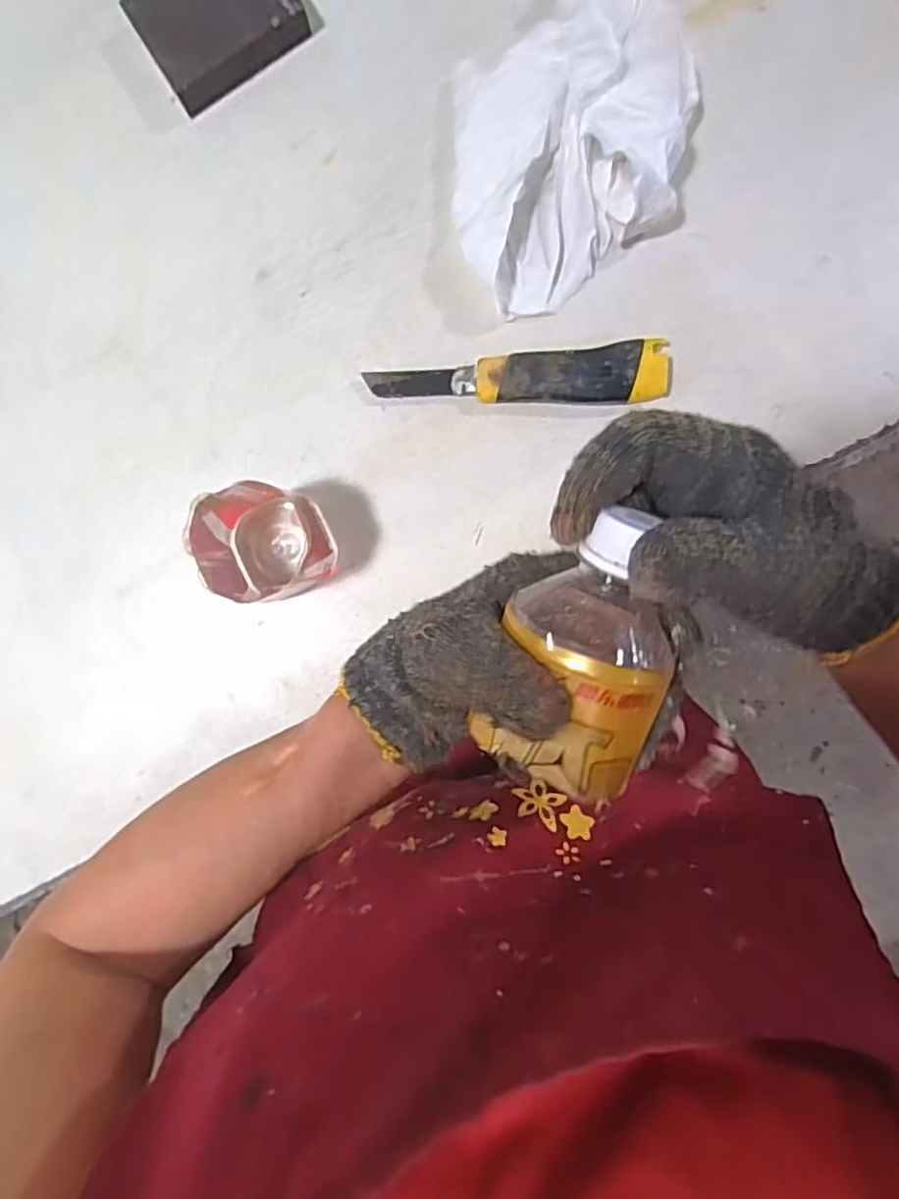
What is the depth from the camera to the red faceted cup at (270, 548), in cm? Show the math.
Edges: (184, 544), (336, 544)
Physical size across the view ≈ 9.5 cm
Size in pixels = 336 - 184 = 152 px
Focal length ≈ 670 px
Distance = focal length · physical size / size in pixels = 670 · 9.5 / 152 = 41.9 cm
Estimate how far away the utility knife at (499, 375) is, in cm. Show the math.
Edges: (373, 397), (673, 363)
Physical size across the view ≈ 20.2 cm
Size in pixels = √((673 - 373)² + (397 - 363)²) = 302 px
Distance = focal length · physical size / size in pixels = 670 · 20.2 / 302 = 44.8 cm
